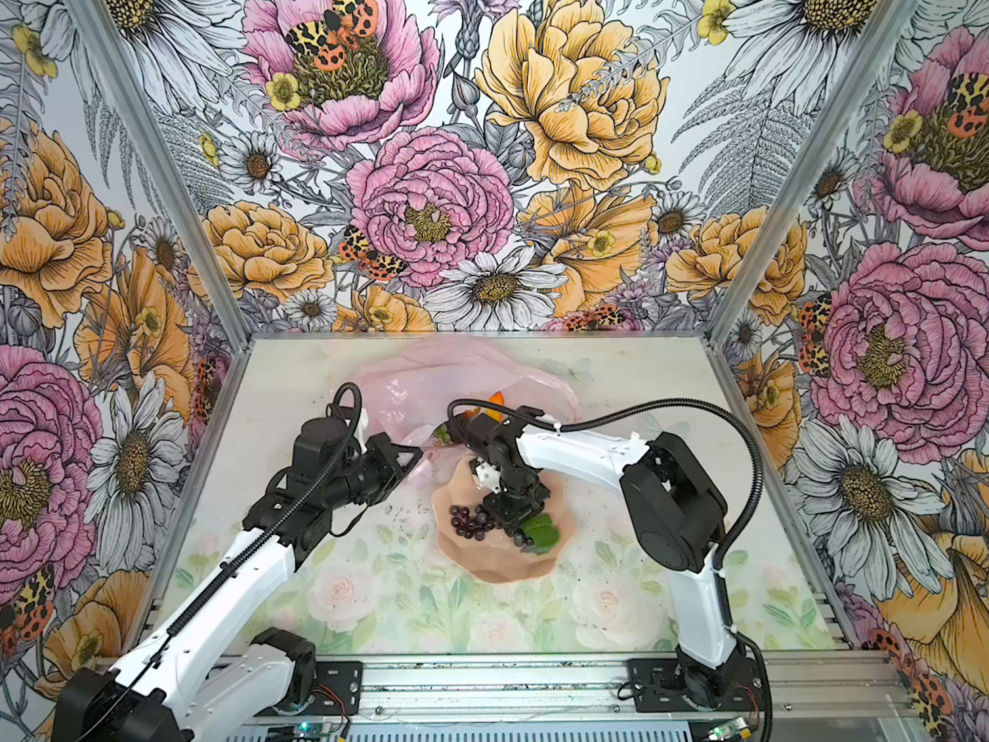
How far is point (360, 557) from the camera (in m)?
0.889
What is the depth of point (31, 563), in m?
0.660
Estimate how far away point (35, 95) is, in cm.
67.2
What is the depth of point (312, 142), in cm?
92.7
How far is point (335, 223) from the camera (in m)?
1.054
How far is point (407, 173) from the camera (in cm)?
97.4
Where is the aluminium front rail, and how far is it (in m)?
(400, 698), 0.748 m
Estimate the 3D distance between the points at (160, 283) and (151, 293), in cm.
3.9
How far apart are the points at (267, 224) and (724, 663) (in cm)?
109.7
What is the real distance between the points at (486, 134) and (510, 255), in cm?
26.9
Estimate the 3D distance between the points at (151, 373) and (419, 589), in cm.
62.8
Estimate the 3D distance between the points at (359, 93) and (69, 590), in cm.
90.6
